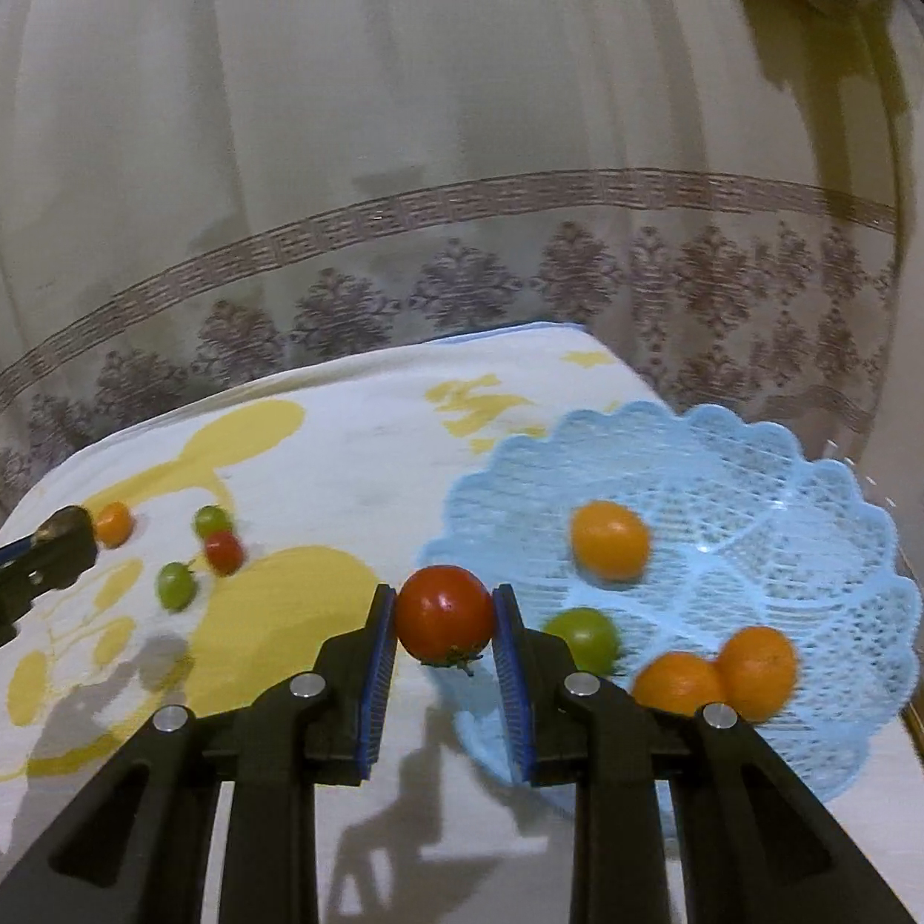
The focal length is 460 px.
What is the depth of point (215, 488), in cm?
36.8
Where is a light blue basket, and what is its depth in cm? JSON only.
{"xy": [816, 475], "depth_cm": 17.4}
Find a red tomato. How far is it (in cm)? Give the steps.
Location: (444, 613)
Edge pixels: (437, 668), (455, 566)
Apparent size = √((455 - 437)² + (668 - 566)²) = 104 px
Actual size ≈ 2.7 cm
Distance = focal length × actual size / apparent size = 460 × 2.7 / 104 = 11.9 cm
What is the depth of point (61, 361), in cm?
49.5
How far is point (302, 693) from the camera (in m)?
0.076
